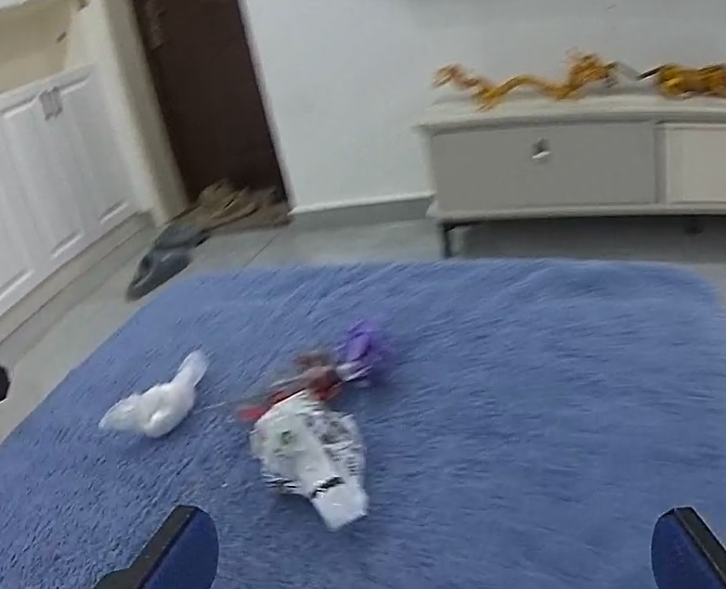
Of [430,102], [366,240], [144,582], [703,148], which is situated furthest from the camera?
[366,240]

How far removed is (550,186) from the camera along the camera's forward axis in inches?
57.80

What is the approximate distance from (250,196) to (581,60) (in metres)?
1.586

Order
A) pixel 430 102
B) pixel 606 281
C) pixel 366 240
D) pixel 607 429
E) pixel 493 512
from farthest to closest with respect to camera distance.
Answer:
1. pixel 366 240
2. pixel 430 102
3. pixel 606 281
4. pixel 607 429
5. pixel 493 512

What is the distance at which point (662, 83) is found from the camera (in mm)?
1366

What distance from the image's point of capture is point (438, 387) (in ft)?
1.228

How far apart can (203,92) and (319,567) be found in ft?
9.114

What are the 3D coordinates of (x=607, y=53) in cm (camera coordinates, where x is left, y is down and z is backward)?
(-69.7, -73.9, -148.1)

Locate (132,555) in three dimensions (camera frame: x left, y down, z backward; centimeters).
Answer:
(14.7, 15.4, -30.6)

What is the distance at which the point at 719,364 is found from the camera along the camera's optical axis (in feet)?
1.054

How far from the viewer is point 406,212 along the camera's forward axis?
1964 millimetres

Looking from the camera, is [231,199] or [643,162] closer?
[643,162]

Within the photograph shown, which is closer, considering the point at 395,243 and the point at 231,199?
the point at 395,243

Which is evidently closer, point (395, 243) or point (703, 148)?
point (703, 148)

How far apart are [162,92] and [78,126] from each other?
49.6cm

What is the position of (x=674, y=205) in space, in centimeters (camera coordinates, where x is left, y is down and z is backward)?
(-83.4, -26.2, -137.7)

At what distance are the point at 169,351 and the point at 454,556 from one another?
36.1 centimetres

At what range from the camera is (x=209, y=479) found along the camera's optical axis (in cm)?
35.2

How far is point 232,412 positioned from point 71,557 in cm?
16.2

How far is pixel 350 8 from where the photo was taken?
1.673 metres

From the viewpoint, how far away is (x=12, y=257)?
6.985 ft

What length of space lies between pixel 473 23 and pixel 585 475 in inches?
63.28

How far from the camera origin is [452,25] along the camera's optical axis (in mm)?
1599
